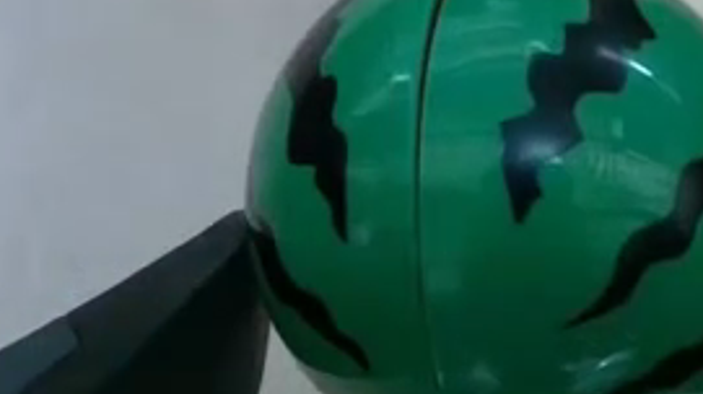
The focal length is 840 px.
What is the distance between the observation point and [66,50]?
166 mm

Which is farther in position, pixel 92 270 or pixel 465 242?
pixel 92 270

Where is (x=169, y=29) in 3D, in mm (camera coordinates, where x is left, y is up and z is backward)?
(35, 33, -164)

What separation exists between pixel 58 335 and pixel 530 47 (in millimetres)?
49

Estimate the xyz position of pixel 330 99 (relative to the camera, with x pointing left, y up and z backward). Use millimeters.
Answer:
(2, 10, -83)

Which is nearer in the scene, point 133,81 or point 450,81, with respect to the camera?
point 450,81

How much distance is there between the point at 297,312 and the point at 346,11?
0.105 feet

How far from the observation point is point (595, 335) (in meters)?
0.077

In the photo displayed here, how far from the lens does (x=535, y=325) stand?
0.077 m

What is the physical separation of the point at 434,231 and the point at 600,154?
1.7 centimetres

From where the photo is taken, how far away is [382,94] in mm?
80

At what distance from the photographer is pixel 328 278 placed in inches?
3.26

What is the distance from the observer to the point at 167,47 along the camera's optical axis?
0.536 ft

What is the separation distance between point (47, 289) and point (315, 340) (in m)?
0.090

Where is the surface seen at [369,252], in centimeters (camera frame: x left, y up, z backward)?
(-0.2, -0.5, -7.9)

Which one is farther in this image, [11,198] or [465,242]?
[11,198]

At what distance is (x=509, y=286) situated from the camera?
0.251ft

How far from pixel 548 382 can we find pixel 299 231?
2.8 centimetres

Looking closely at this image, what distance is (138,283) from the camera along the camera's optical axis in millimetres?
87

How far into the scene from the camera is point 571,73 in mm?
77

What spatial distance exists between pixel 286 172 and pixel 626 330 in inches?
1.42
